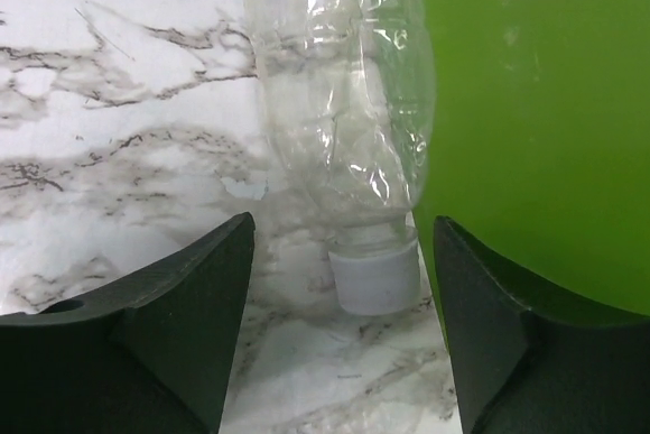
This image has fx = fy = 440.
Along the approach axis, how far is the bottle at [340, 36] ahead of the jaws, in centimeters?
3.0
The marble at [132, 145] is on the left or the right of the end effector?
left
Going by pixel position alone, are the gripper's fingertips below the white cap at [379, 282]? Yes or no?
no
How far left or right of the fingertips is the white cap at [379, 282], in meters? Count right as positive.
+0.012
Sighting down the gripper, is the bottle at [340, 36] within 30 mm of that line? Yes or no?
no
